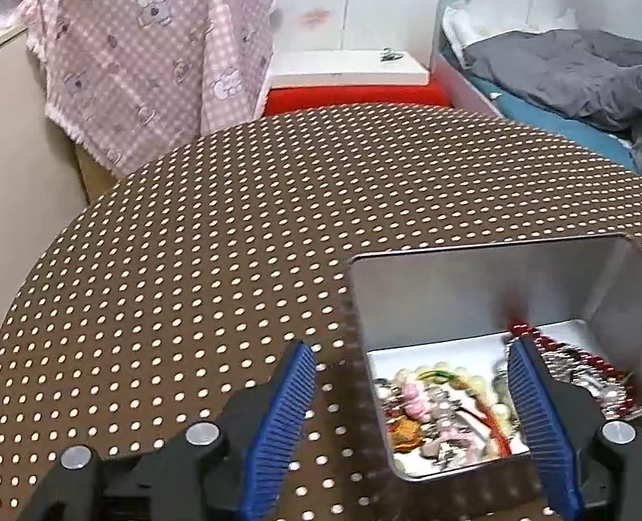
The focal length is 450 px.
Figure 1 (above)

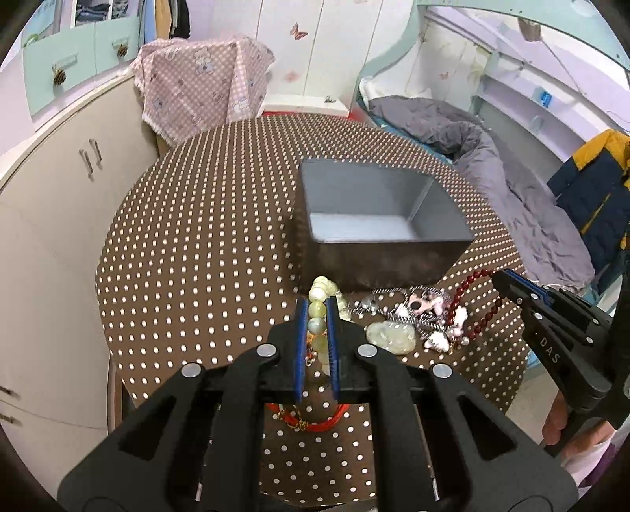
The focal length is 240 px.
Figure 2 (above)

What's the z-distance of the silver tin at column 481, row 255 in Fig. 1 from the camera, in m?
About 0.180 metres.

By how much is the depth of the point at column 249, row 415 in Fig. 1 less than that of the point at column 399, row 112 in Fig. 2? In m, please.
1.174 metres.

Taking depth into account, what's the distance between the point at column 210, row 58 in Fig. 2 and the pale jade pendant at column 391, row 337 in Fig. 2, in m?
About 1.091 metres.

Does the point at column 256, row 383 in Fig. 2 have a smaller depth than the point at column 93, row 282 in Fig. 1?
Yes.

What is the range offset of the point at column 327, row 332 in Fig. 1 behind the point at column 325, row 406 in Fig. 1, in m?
About 0.033 metres.

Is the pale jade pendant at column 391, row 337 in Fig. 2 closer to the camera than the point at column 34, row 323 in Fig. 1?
Yes.

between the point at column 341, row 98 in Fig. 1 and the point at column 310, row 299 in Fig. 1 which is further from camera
The point at column 341, row 98 in Fig. 1.

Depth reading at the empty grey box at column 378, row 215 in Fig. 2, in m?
About 0.267 metres.

